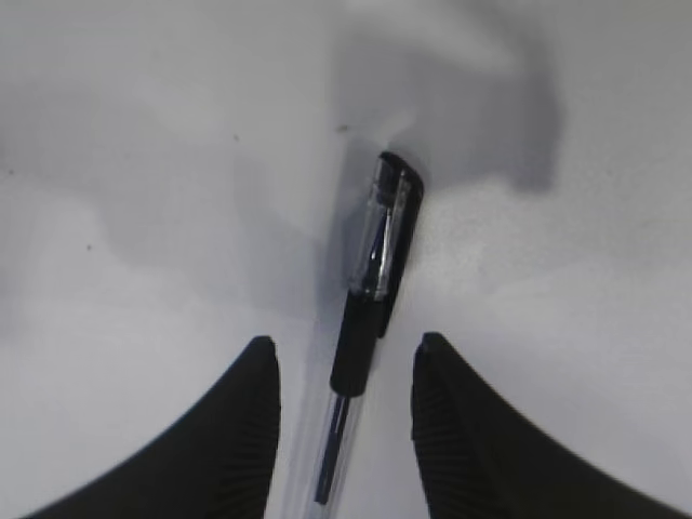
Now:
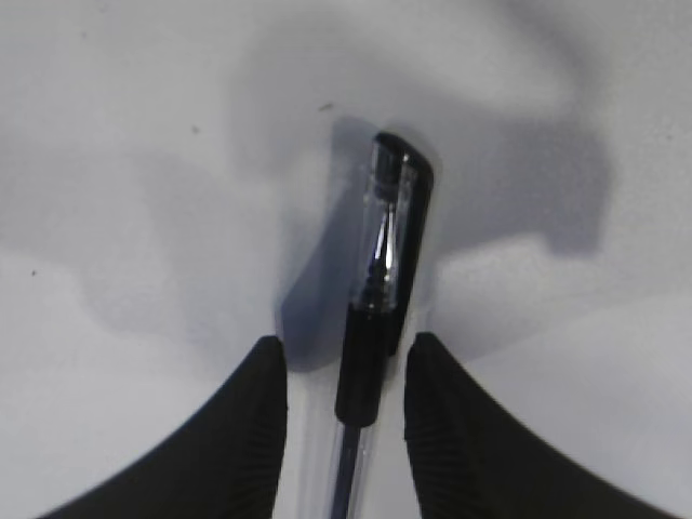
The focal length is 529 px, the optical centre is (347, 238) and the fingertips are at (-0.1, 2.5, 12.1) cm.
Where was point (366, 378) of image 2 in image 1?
[358, 357]
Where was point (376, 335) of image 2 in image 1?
[370, 318]
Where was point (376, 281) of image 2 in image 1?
[373, 271]
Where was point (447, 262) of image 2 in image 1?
[428, 260]
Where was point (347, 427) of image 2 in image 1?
[339, 397]
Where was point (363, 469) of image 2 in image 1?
[350, 438]
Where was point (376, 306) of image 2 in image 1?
[371, 291]
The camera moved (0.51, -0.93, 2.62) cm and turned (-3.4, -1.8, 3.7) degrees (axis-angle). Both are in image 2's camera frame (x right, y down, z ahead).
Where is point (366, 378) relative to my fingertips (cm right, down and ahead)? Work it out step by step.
Match in image 1: (358, 357)
Lens distortion: small
Without the rotation = (358, 357) rotated by (3.4, 1.8, -3.7) degrees = (381, 323)
Disparity in y = 323 - 378 = -55 px
Pixels from centre = 323 - 238 = 85 px
Depth = (focal length × move down - pixels from centre × move ahead) / disparity = (529 × (-0.93) - 85 × 2.62) / (-55) = (-491.97 - 222.7) / (-55) = -714.67 / (-55) = 13.0 cm
Right of the camera = (x - centre x) × depth / focal length = (366 - 347) × 13.0 / 529 = 0.5 cm
Down from the camera = (y - centre y) × depth / focal length = (378 - 238) × 13.0 / 529 = 3.4 cm
From the fingertips = (right, down, depth) - fingertips = (0.5, 3.4, 13.0) - (-0.1, 2.5, 12.1) = (0.6, 0.9, 0.9) cm
Between the fingers? maybe
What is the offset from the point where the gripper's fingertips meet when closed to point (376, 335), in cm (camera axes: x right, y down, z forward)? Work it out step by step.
Match in image 1: (370, 318)
Lens distortion: small
Without the rotation = (370, 318) rotated by (3.4, 1.8, -3.7) degrees = (391, 284)
Disparity in y = 284 - 335 = -51 px
Pixels from centre = 284 - 238 = 46 px
Depth = (focal length × move down - pixels from centre × move ahead) / disparity = (529 × (-0.93) - 46 × 2.62) / (-51) = (-491.97 - 120.52) / (-51) = -612.49 / (-51) = 12.0 cm
Right of the camera = (x - centre x) × depth / focal length = (376 - 347) × 12.0 / 529 = 0.7 cm
Down from the camera = (y - centre y) × depth / focal length = (335 - 238) × 12.0 / 529 = 2.2 cm
From the fingertips = (right, down, depth) - fingertips = (0.7, 2.2, 12.0) - (-0.1, 2.5, 12.1) = (0.8, -0.3, -0.1) cm
Between the fingers? yes
